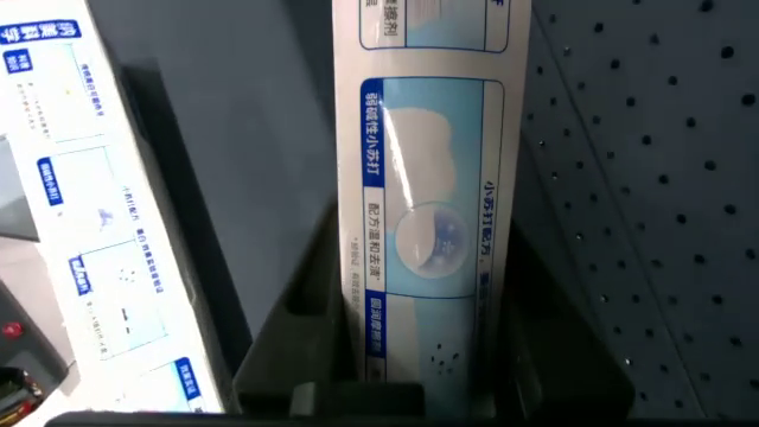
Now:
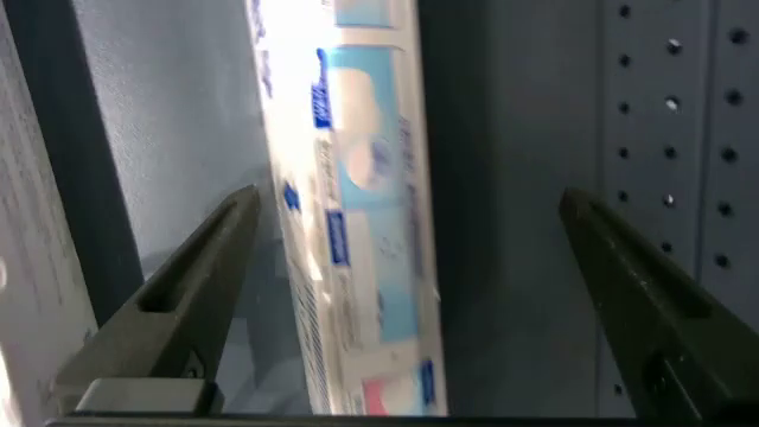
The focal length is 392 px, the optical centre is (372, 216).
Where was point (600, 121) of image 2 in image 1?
[541, 164]
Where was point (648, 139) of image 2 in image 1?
[576, 167]
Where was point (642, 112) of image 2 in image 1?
[565, 150]
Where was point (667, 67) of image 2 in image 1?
[568, 118]
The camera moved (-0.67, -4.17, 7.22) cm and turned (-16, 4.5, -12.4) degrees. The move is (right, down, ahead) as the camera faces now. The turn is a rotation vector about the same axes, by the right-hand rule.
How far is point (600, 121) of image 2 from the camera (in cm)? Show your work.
Same point in image 1: (541, 164)
Lens distortion: small
With the camera's turn undone = (541, 164) rotated by (16, -4.5, 12.4) degrees = (535, 87)
Disparity in x = 535 − 600 = -65 px
Pixels from centre = 535 − 372 = 163 px
Depth = (focal length × move right − pixels from centre × move ahead) ÷ disparity = (392 × (-0.67) − 163 × 7.22) ÷ (-65) = (-262.64 − 1176.86) ÷ (-65) = -1439.5 ÷ (-65) = 22.1 cm
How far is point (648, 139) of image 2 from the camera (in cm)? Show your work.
Same point in image 1: (576, 167)
Lens distortion: small
With the camera's turn undone = (576, 167) rotated by (16, -4.5, 12.4) degrees = (567, 98)
Disparity in x = 567 − 648 = -81 px
Pixels from centre = 567 − 372 = 195 px
Depth = (focal length × move right − pixels from centre × move ahead) ÷ disparity = (392 × (-0.67) − 195 × 7.22) ÷ (-81) = (-262.64 − 1407.9) ÷ (-81) = -1670.54 ÷ (-81) = 20.6 cm
